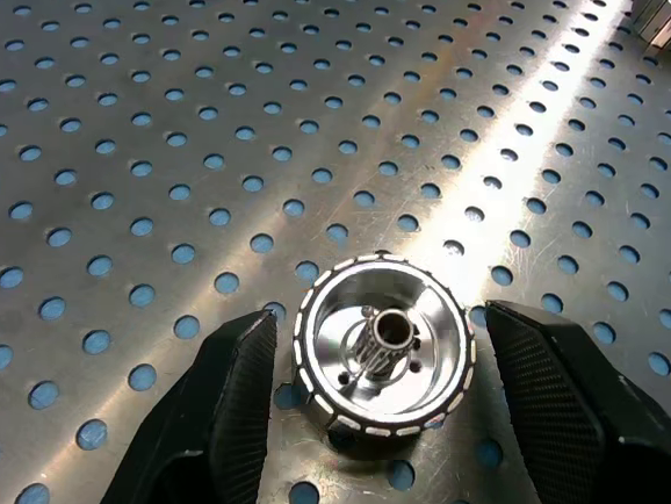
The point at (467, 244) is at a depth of 14.0 cm.
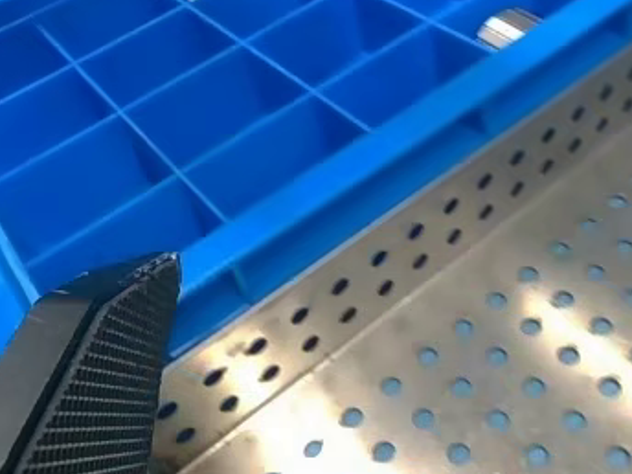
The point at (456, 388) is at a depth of 22.4 cm.
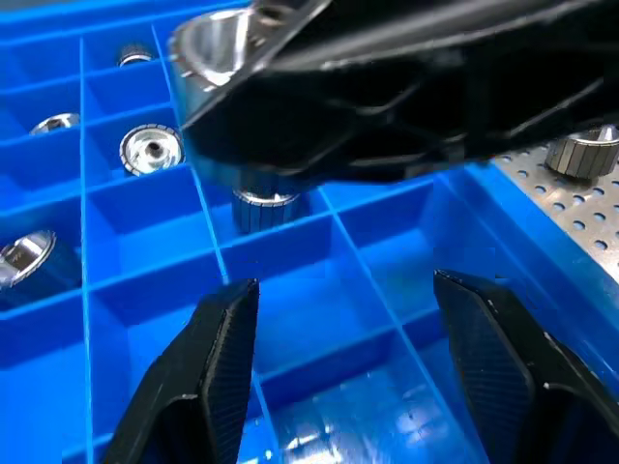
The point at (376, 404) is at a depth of 14.5 cm.
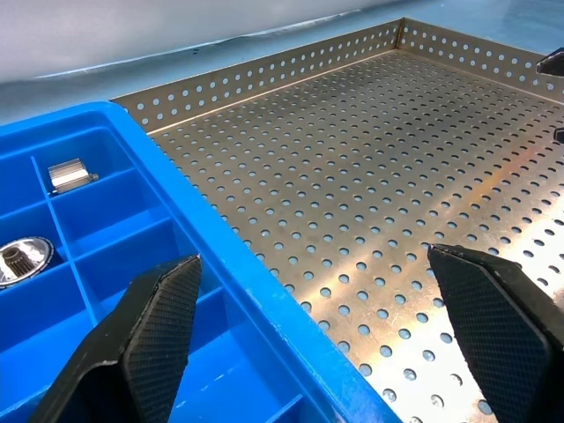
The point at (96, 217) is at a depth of 22.2 cm.
